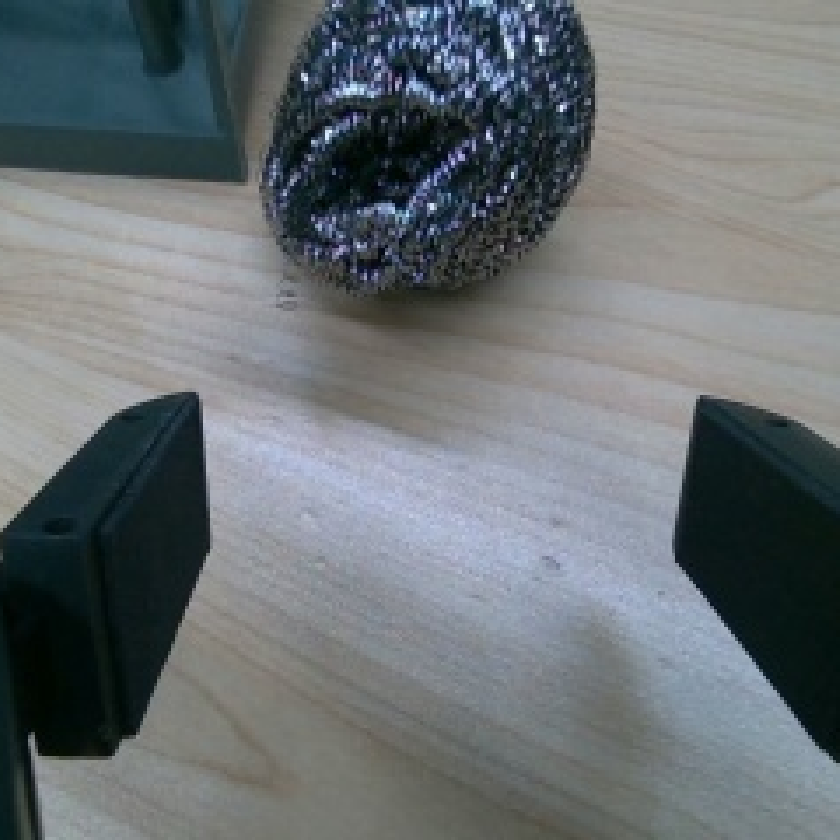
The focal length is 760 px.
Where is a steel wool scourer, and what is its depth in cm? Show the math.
Position in the image: (432, 145)
Endpoints: (267, 147), (589, 147)
Apparent size = 589 - 267 = 322 px
True size ≈ 5.2 cm
Depth = focal length · true size / apparent size = 760 · 5.2 / 322 = 12.3 cm
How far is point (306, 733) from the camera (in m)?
0.116
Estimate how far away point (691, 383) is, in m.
0.145
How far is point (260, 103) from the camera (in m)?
0.192
